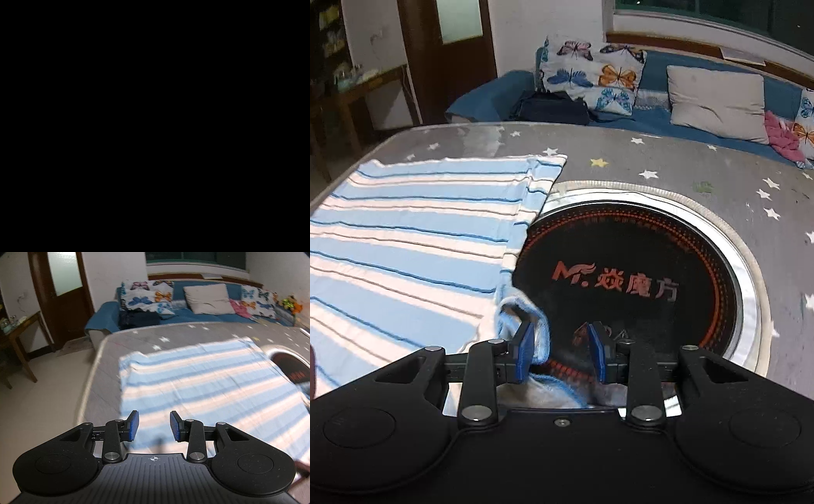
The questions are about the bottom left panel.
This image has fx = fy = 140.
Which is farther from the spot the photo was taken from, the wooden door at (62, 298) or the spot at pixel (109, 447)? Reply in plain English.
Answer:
Checking the wooden door at (62, 298) against the spot at pixel (109, 447), the farther from the camera turns out to be the wooden door at (62, 298).
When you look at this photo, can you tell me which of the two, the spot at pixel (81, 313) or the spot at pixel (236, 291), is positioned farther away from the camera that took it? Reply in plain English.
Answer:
Comparing the spot at pixel (236, 291) and the spot at pixel (81, 313), the more distant object is the spot at pixel (81, 313).
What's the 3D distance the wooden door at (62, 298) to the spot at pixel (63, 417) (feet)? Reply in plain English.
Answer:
Between the wooden door at (62, 298) and the spot at pixel (63, 417), the distance is 5.9 ft.
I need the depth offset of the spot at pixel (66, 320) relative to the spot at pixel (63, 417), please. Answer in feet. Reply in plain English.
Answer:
The distance from the camera to the spot at pixel (66, 320) exceeds that to the spot at pixel (63, 417) by 2.7 ft.
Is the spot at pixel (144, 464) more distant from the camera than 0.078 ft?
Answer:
Yes
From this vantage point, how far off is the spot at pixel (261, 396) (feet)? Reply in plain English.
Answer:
Relative to the camera, the spot at pixel (261, 396) sits at a depth of 0.8 ft.
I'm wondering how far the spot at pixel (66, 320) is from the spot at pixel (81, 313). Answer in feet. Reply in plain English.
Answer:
The distance separating the spot at pixel (81, 313) and the spot at pixel (66, 320) is roughly 1.0 ft.
